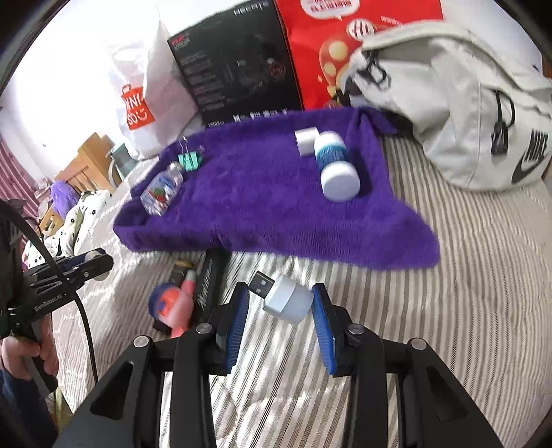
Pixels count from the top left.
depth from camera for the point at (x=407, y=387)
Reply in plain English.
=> The range from the camera to the point at (x=407, y=387) is 0.048m.
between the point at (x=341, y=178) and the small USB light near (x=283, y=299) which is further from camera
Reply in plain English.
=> Measured from the camera, the farther of the point at (x=341, y=178) and the small USB light near (x=283, y=299) is the point at (x=341, y=178).
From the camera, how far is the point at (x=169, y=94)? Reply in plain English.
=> The point at (x=169, y=94) appears at a camera distance of 0.301m.
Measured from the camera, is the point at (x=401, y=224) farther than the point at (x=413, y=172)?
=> No
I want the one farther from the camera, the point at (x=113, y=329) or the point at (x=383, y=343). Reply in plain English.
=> From the camera's viewpoint, the farther of the point at (x=113, y=329) and the point at (x=383, y=343) is the point at (x=113, y=329).
